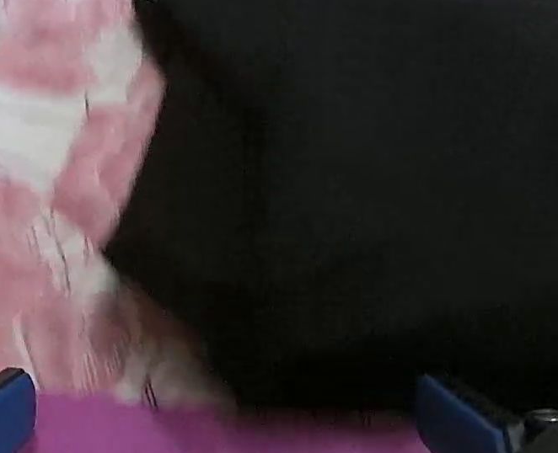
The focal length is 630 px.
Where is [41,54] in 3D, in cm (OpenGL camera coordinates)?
(-10.0, 7.4, -24.9)

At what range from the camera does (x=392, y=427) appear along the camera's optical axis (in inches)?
7.00

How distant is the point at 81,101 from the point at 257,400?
0.138 meters

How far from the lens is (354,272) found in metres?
0.156

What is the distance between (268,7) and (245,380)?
0.462 feet

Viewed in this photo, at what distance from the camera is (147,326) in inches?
7.28

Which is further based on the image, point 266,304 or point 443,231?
point 443,231

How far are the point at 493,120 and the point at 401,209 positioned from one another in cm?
6.2

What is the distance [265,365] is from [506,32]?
16.9 centimetres

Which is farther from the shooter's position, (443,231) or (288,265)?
(443,231)

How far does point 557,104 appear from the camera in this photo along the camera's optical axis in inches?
8.49

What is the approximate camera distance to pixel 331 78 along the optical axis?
19.2 cm

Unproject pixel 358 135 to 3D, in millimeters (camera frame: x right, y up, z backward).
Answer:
(22, 26, -176)

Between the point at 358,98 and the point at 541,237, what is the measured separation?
0.226ft

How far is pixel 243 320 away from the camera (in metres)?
0.154

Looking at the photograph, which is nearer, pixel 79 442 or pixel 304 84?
pixel 79 442

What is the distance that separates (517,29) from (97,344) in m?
0.203

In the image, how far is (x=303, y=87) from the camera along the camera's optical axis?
0.183 m

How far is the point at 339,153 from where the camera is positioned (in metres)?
0.168

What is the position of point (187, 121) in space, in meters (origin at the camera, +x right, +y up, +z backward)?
(-0.031, 0.037, -0.216)

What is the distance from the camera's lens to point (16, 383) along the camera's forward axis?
12.7cm
